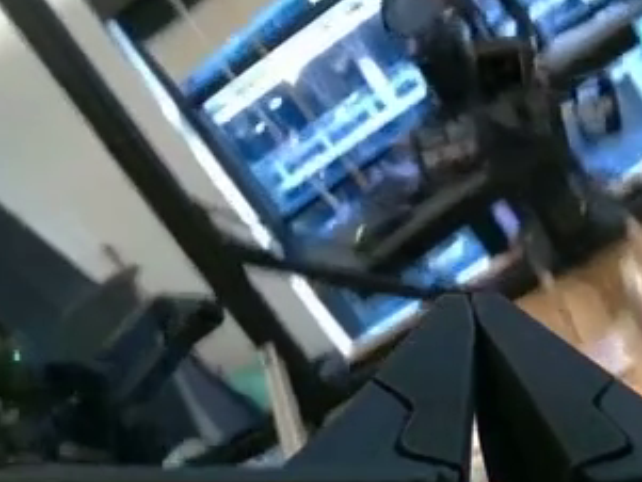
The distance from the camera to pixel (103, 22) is 383.2 cm.
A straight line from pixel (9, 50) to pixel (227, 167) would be 121.6 cm long.
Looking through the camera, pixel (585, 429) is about 6.1 cm away.
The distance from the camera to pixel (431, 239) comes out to 116.0 cm.
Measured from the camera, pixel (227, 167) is 393.1 cm away.
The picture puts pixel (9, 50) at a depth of 365.7 cm.
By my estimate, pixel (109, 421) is 90.1 cm from the camera.
